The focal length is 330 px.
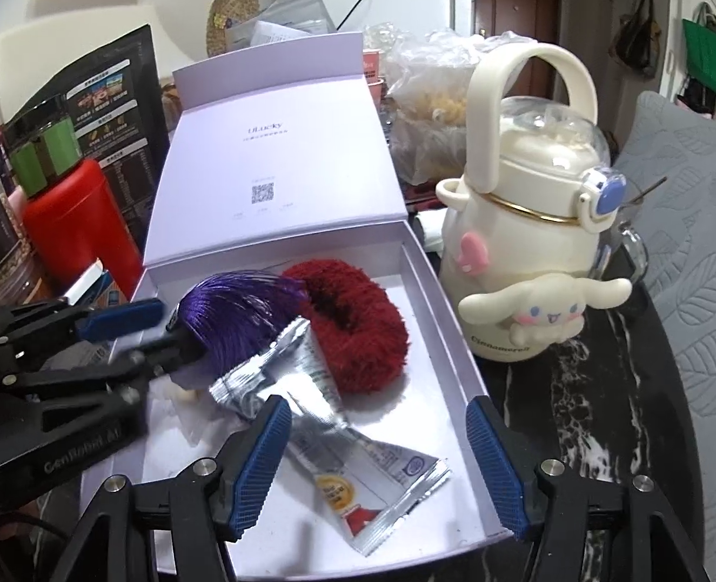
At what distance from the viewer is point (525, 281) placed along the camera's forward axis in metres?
0.147

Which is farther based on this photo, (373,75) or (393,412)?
(373,75)

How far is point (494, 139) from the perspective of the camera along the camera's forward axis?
125 mm

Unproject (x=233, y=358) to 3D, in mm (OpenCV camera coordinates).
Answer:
(-65, 34, 162)

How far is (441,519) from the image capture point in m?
0.144

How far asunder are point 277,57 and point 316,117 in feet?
0.347

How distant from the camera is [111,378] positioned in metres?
0.098

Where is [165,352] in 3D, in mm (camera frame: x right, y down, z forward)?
(-88, 26, 131)

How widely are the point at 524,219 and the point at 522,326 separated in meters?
0.055

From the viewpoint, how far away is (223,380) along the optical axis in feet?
0.497

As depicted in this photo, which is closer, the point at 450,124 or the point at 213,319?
the point at 213,319

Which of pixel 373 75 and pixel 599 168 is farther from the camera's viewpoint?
pixel 373 75

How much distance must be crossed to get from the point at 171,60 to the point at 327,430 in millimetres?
625

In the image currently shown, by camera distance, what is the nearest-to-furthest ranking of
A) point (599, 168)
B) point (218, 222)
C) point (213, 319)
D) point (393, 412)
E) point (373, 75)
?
point (599, 168) < point (213, 319) < point (393, 412) < point (218, 222) < point (373, 75)

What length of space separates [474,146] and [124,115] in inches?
14.03

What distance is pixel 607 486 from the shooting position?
0.060 m

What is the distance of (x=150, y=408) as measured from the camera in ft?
0.667

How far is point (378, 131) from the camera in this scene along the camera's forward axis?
0.287 metres

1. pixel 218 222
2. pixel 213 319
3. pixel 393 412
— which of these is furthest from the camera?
pixel 218 222

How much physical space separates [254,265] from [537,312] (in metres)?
0.205

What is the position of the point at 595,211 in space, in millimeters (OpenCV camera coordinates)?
(107, -38, 120)

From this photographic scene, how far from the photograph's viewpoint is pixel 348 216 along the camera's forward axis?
24.8 centimetres

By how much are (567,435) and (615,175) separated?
160mm
